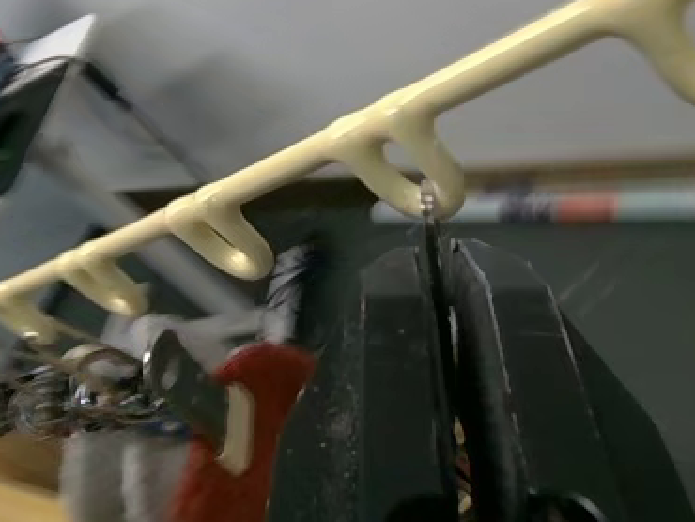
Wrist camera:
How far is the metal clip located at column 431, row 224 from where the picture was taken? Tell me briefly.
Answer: 0.098 m from the camera.
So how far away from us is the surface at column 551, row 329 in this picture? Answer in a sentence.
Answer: It's roughly 0.074 m from the lens.
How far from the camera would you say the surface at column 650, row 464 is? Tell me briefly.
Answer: Approximately 0.063 m.
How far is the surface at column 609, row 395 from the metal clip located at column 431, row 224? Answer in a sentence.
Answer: My estimate is 0.037 m.
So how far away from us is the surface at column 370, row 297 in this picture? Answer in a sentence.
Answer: Its depth is about 0.080 m.
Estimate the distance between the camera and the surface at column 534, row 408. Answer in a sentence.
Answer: The surface at column 534, row 408 sits about 0.066 m away.
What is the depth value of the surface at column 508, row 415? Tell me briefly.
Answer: 0.066 m.
